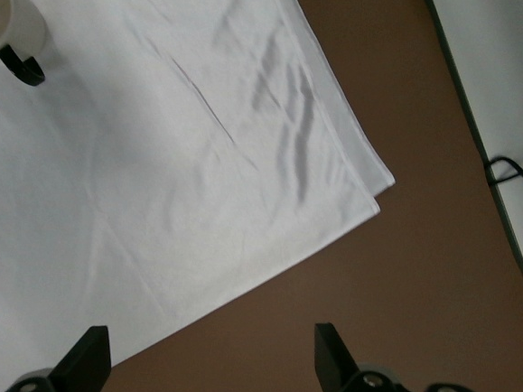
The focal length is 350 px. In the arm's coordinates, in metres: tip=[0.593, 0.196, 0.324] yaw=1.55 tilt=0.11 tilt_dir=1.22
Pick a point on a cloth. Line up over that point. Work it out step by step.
Cloth: pixel (189, 153)
Where the gripper would land: (201, 210)
Gap right in the image ≈ -0.015 m
Gap up in the image ≈ 0.078 m
Image right, in the arm's axes = (cos(yaw), sin(yaw)) = (cos(1.55), sin(1.55)) = (0.021, 1.000)
Image up, in the arm's axes = (-sin(yaw), cos(yaw)) = (-1.000, 0.021)
Move = gap right * image right + gap up * image up = -0.015 * (0.021, 1.000) + 0.078 * (-1.000, 0.021) = (-0.078, -0.013) m
Target = tip + move = (0.593, 0.196) + (-0.078, -0.013) = (0.515, 0.183) m
Length of the move = sqrt((-0.078)^2 + (-0.013)^2) = 0.079 m
Already lined up (within 0.02 m)? 0.079 >= 0.02, so no
